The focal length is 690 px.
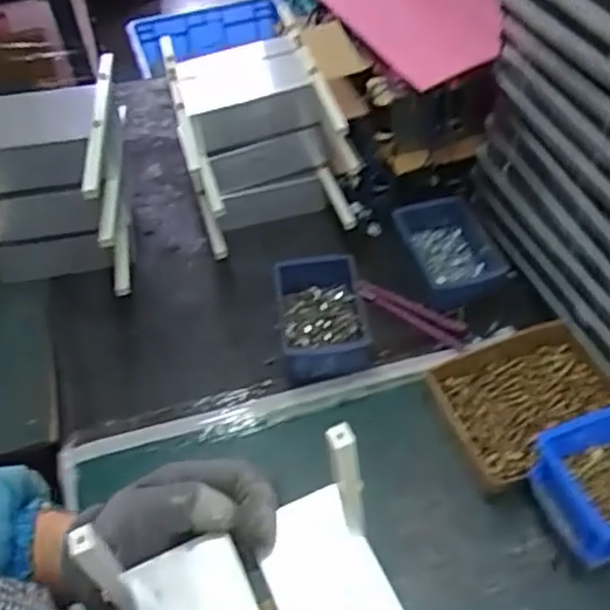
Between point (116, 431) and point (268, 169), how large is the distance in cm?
38.4

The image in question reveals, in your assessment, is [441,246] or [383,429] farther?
[441,246]

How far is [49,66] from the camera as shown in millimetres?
1351

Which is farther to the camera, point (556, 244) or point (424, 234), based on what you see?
point (424, 234)

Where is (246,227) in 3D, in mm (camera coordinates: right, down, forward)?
(-79, -105, 946)

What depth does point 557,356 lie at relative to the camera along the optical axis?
714 millimetres

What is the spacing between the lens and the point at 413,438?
672mm

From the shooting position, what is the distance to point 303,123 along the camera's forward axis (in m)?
0.86

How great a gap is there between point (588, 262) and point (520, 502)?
0.27m

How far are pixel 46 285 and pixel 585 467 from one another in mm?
672

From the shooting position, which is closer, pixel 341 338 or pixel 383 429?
pixel 383 429

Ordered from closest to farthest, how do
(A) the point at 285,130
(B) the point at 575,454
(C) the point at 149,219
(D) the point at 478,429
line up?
(B) the point at 575,454
(D) the point at 478,429
(A) the point at 285,130
(C) the point at 149,219

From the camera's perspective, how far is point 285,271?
31.92 inches

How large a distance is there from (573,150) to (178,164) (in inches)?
24.12

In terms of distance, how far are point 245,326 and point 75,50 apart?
0.81 meters

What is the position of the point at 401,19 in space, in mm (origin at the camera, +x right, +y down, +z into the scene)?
(141, -418, 1017)

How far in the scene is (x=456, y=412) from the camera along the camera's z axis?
67.9 cm

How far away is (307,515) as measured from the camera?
38.3 centimetres

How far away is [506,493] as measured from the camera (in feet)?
2.03

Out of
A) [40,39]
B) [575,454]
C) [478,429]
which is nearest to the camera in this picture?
[575,454]

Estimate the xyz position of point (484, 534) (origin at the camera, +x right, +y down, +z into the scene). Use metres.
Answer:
(0.160, 0.205, 0.608)

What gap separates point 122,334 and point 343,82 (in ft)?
1.37

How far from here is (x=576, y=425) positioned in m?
0.56
